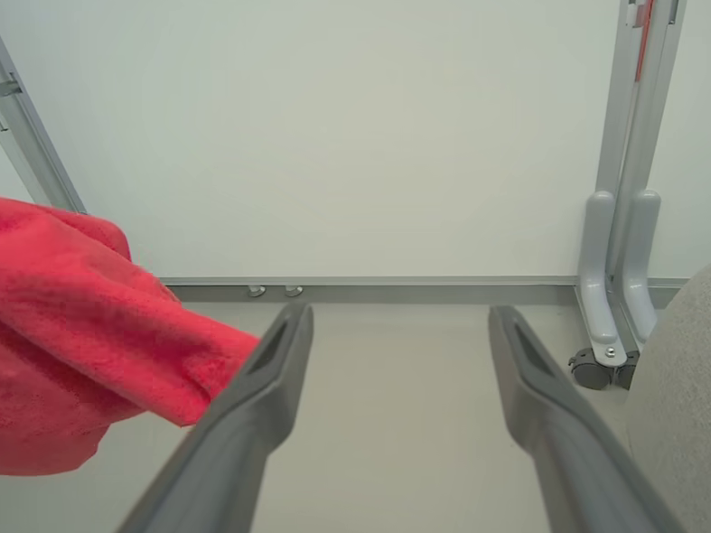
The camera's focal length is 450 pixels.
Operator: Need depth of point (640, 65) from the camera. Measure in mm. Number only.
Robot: 566
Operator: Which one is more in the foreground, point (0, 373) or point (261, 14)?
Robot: point (0, 373)
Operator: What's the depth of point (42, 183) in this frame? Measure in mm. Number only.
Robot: 799
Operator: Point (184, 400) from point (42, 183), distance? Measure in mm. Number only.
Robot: 774
